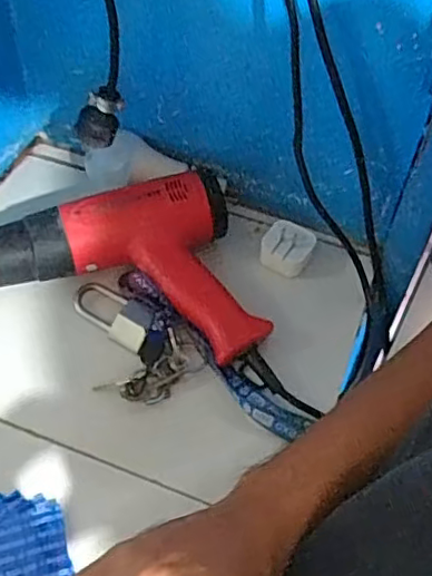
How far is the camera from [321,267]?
65.4 cm

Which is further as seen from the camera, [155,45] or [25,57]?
[25,57]

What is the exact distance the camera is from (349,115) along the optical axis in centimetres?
58.9

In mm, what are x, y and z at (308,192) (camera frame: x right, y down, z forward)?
(90, -94, 632)

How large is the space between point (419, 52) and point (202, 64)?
0.642ft

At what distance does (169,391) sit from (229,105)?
0.271 meters

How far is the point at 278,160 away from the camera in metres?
0.644

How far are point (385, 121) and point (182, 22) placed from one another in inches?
7.68

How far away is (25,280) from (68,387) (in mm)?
110

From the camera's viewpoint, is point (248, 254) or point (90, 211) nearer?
point (90, 211)

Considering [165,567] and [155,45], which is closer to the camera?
[165,567]

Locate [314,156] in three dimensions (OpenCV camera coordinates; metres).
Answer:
(0.094, -0.125, 0.615)

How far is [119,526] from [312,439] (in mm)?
180

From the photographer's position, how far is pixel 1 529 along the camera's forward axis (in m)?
0.486

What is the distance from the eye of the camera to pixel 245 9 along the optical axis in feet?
1.748

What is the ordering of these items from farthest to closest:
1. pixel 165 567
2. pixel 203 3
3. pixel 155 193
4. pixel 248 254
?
pixel 248 254 → pixel 155 193 → pixel 203 3 → pixel 165 567

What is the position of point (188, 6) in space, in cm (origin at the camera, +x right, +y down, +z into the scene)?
(-2.3, -23.5, 53.7)

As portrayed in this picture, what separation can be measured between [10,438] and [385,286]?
37.1cm

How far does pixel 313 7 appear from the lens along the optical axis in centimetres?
51.9

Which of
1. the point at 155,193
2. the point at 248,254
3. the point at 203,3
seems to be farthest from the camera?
the point at 248,254

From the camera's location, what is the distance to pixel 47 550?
0.479 m

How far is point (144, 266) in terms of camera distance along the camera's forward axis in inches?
23.41

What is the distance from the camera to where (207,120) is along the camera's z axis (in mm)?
638
